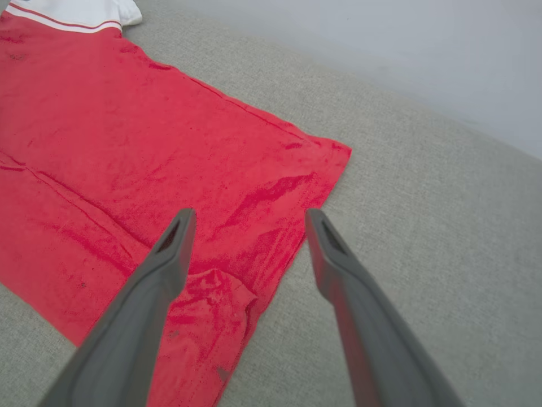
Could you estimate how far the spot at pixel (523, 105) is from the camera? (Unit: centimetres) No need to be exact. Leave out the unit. 43
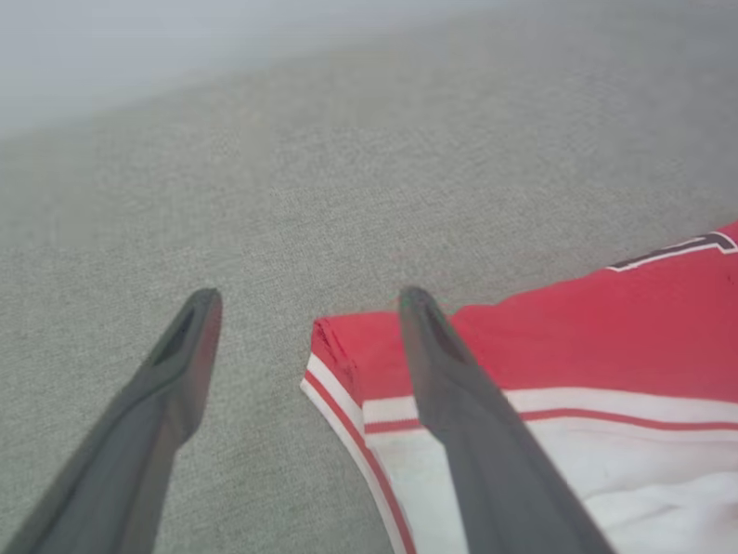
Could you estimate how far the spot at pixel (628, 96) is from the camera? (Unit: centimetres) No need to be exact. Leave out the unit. 32
